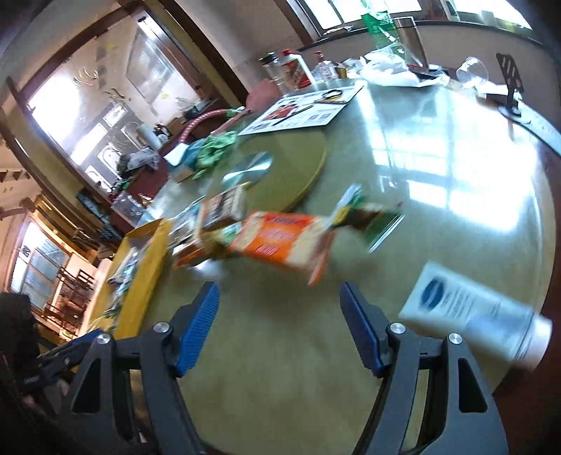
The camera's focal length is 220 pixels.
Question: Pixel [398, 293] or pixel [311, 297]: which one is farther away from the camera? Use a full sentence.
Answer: Between pixel [311, 297] and pixel [398, 293], the one that lies farther from the camera is pixel [311, 297].

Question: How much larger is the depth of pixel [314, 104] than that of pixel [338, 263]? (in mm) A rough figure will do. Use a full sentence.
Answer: Compared with pixel [338, 263], pixel [314, 104] is farther from the lens by 245 millimetres.

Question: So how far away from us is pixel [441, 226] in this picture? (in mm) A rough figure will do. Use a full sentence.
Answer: From the lens, pixel [441, 226] is about 172 millimetres away.

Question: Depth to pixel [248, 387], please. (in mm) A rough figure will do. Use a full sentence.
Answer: The camera's distance to pixel [248, 387] comes out to 181 millimetres.

